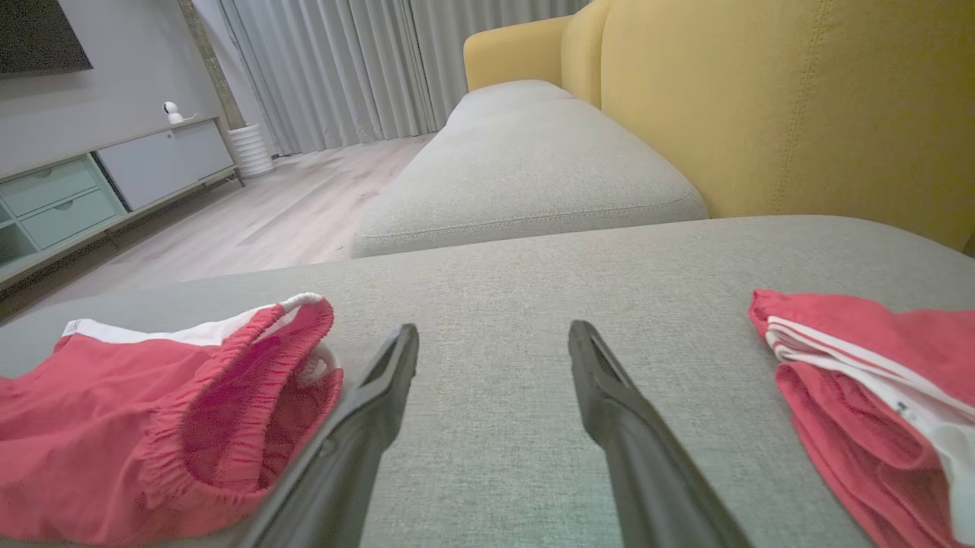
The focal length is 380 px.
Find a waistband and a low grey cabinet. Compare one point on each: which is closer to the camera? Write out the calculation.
Waistband: at (229, 395), depth ≈ 16.4 cm
Low grey cabinet: at (115, 175), depth ≈ 182.0 cm
Comparison: 16.4 < 182.0
Closer to the camera: waistband
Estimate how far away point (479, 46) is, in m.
2.433
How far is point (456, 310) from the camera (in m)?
0.270
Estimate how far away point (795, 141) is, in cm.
42.9
